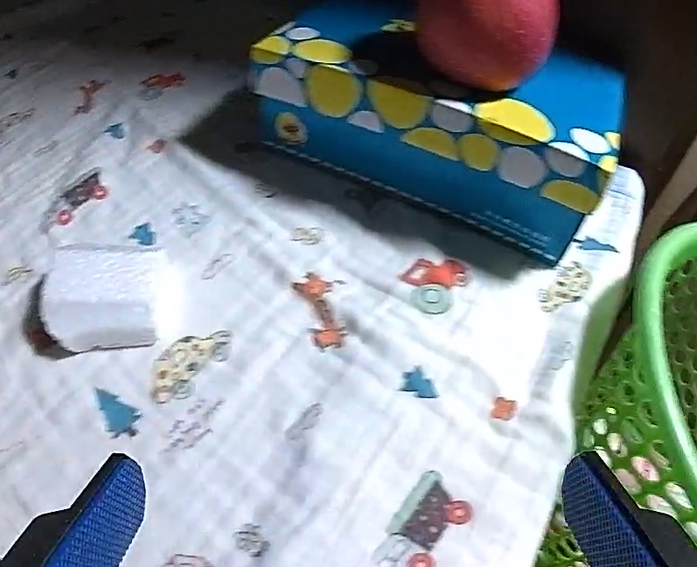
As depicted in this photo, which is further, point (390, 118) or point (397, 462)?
point (390, 118)

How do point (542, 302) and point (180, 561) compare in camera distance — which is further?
point (542, 302)

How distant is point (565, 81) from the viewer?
0.312 metres

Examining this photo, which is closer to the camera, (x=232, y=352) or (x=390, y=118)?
(x=232, y=352)

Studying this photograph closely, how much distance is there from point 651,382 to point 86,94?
455 millimetres

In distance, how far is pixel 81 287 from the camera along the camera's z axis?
0.822ft

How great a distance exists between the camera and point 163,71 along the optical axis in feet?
1.412

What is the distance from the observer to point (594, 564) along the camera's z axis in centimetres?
8.9

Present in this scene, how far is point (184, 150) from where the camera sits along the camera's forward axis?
1.183 ft

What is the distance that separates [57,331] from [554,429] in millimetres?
253

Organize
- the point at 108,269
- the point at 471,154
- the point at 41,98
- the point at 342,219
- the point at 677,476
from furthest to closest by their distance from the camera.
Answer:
the point at 41,98, the point at 342,219, the point at 471,154, the point at 108,269, the point at 677,476

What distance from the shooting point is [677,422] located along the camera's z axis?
20.3 centimetres

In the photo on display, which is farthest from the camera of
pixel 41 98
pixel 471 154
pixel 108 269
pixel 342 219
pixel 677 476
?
pixel 41 98

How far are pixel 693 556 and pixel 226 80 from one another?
45.0 cm

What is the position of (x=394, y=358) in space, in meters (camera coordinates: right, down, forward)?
(0.024, 0.038, 0.272)

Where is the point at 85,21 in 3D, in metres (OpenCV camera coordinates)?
(-0.288, -0.291, 0.492)

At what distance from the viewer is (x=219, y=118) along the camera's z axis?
15.36 inches

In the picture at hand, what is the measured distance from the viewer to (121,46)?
458 millimetres

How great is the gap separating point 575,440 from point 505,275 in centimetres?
11.2

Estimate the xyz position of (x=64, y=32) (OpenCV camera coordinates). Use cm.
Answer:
(-30.3, -27.2, 47.5)

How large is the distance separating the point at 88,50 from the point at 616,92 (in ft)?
1.526

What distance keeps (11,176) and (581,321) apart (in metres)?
0.395

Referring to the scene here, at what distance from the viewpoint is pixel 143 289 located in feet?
0.848
